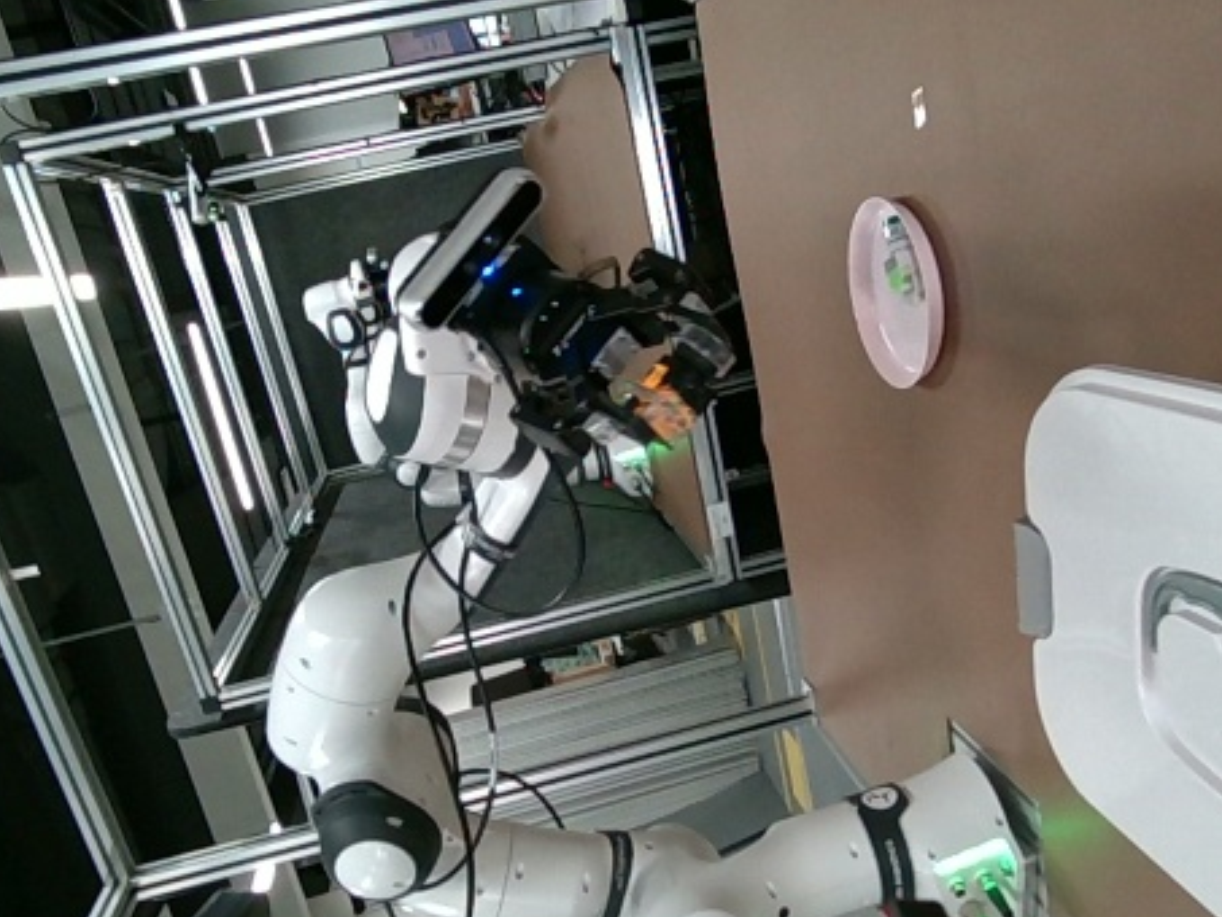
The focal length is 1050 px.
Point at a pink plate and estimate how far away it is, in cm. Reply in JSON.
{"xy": [896, 273], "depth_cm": 99.3}
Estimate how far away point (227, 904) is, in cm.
13.9
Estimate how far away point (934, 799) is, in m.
1.084
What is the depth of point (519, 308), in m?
0.625
